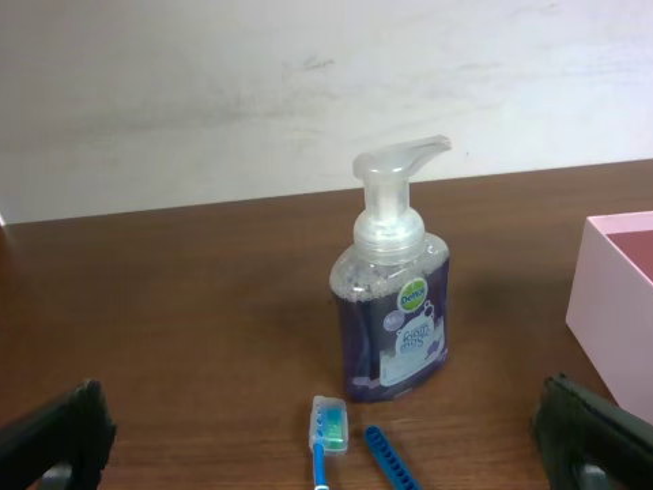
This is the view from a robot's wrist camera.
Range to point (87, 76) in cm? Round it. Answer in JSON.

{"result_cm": 57}

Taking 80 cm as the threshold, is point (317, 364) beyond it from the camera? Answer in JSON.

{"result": false}

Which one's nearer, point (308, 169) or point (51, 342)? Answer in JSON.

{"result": "point (51, 342)"}

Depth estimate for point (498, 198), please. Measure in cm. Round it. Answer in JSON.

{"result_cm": 55}

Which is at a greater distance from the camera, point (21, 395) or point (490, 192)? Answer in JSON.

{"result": "point (490, 192)"}

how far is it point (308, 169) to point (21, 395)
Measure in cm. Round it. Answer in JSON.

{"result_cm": 42}

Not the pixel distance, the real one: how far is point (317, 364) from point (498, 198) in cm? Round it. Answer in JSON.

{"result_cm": 34}

